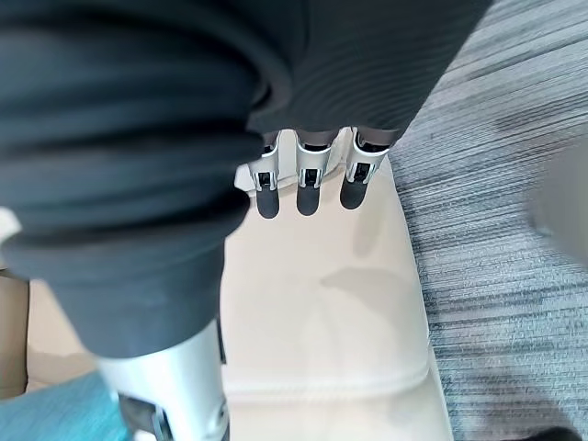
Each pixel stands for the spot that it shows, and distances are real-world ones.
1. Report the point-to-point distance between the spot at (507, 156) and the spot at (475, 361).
37.3 centimetres
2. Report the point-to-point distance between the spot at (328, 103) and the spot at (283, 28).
2.6 centimetres
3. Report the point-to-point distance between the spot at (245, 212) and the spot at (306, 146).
8.6 centimetres
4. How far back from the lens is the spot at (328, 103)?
7.2 centimetres
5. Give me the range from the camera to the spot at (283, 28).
4.8 centimetres
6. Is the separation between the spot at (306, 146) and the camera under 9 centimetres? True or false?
false
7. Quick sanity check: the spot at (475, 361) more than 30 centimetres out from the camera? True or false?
true
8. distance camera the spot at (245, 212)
6.1 centimetres
